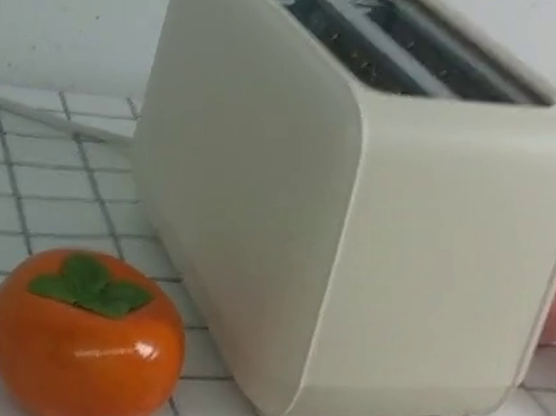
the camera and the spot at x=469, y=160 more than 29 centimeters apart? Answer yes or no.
yes

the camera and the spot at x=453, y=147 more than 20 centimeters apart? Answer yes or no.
yes

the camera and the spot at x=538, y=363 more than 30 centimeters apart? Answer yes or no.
yes

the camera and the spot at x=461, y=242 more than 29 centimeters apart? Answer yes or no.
yes

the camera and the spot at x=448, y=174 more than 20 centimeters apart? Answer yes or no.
yes

